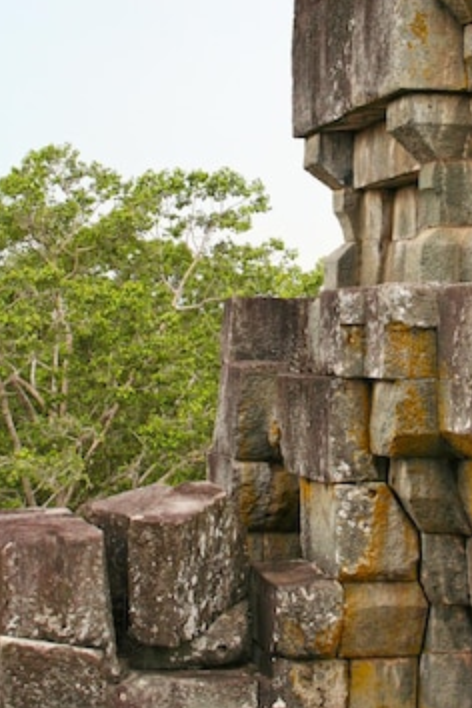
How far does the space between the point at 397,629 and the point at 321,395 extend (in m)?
0.96

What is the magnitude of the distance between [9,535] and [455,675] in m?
1.80

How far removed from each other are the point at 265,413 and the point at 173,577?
150cm

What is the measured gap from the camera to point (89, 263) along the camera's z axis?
20.8 meters

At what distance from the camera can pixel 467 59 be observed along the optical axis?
5780mm

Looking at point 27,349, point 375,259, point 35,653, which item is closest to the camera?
point 35,653

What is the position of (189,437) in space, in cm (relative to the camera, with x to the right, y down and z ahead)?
(-59, 105, 1906)

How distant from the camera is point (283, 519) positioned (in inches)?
283

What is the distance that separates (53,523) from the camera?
5.85 m

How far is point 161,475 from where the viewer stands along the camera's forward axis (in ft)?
64.8

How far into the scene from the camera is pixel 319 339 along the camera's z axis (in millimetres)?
6281

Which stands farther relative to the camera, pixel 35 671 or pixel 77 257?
pixel 77 257

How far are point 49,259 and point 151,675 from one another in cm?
1475

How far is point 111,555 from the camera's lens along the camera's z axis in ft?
19.7

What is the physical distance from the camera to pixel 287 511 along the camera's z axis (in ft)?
23.6

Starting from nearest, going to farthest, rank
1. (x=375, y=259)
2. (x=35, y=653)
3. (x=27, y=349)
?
(x=35, y=653) < (x=375, y=259) < (x=27, y=349)

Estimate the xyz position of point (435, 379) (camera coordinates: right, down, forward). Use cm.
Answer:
(74, 9, 555)

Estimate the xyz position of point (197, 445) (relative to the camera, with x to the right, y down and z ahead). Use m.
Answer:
(-0.50, 1.16, 19.32)

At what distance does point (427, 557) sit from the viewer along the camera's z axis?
5.80 metres

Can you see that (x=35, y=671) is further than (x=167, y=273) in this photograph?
No

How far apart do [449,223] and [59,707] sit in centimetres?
236

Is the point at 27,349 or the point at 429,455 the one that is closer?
the point at 429,455

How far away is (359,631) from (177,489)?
3.34 feet
